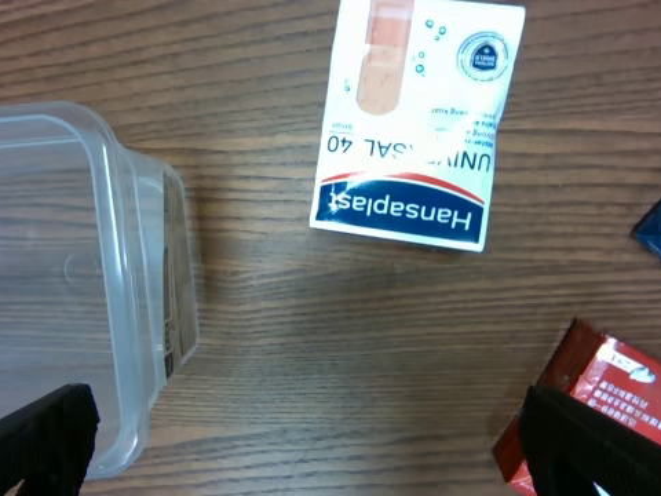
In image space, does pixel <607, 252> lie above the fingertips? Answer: Yes
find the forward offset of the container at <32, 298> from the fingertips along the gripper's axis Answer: 15.5 cm
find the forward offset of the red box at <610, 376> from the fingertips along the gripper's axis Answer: 8.9 cm
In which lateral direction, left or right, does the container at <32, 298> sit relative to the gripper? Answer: Left
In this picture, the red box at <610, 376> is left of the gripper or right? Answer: Right
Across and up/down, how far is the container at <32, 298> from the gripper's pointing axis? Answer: Left 16.1 cm, down 6.7 cm
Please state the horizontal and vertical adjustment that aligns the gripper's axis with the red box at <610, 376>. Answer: Right 14.1 cm, down 6.8 cm
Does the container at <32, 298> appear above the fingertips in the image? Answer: Yes
